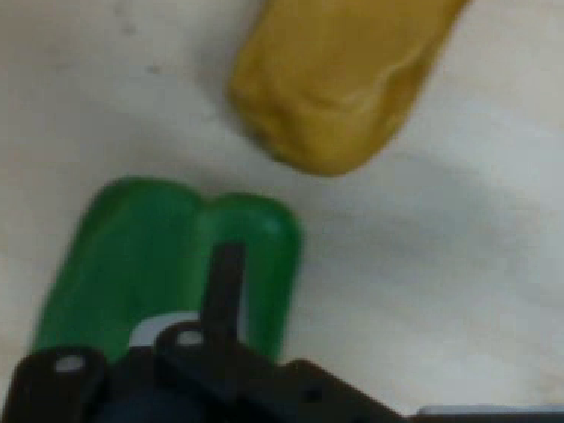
how far behind point (170, 349), depth-wise, is the green pepper at (162, 262)?
(a) 104 mm
(b) 53 mm
Answer: (a) 104 mm
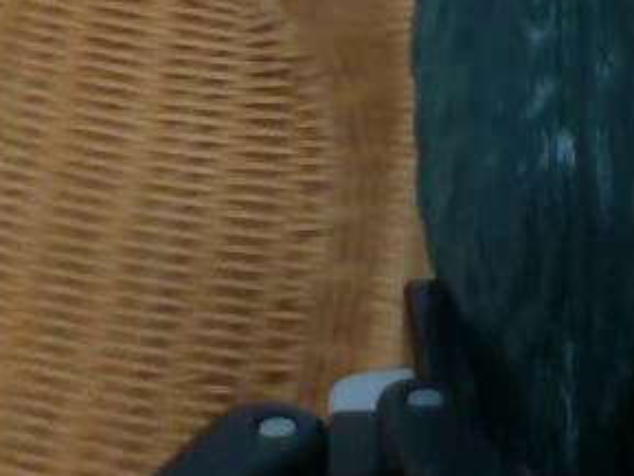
how far behind the dark cucumber at (536, 75), depth-wise, is the wicker basket at (5, 251)?
(a) 250 mm
(b) 380 mm
Answer: (a) 250 mm
